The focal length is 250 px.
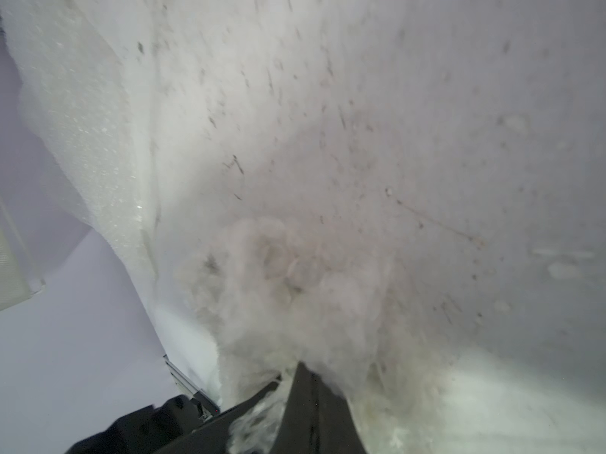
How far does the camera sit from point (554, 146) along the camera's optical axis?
0.178ft

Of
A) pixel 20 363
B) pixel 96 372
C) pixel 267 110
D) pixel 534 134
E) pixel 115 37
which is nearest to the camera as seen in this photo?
pixel 534 134

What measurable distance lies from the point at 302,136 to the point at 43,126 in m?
0.576

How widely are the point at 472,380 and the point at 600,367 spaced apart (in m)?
0.035

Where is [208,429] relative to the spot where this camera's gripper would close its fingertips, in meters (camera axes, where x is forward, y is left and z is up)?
(0.021, 0.047, -0.035)

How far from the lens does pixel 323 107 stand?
0.091 meters

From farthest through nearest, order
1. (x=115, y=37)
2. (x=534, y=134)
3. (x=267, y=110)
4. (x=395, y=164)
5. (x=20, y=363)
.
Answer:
(x=20, y=363), (x=115, y=37), (x=267, y=110), (x=395, y=164), (x=534, y=134)

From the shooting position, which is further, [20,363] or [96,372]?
[96,372]

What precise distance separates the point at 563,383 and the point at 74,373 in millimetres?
749

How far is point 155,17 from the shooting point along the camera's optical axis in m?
0.144

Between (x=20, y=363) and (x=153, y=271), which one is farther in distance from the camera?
(x=20, y=363)

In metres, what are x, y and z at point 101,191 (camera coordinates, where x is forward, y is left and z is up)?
(0.372, 0.284, 0.047)

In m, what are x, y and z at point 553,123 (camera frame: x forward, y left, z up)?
(0.053, -0.055, 0.021)

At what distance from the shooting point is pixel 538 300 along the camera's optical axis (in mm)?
66

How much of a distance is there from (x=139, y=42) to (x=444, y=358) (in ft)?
0.769

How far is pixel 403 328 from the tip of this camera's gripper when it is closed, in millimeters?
38

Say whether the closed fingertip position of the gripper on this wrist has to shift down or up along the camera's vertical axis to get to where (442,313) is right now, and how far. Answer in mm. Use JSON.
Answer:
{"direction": "up", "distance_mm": 22}

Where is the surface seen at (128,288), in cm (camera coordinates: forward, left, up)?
(59.6, 39.5, -13.0)

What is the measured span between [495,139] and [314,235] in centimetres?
7.5

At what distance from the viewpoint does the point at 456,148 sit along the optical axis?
0.220 feet

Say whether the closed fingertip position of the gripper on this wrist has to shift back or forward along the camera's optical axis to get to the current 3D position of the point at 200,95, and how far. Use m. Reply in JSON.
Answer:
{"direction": "forward", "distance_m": 0.046}

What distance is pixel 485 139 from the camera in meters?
0.062

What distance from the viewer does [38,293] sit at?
0.486 meters

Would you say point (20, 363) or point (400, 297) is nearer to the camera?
point (400, 297)

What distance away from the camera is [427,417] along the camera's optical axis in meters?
0.107

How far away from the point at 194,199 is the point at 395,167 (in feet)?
0.521

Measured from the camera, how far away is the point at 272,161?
0.395ft
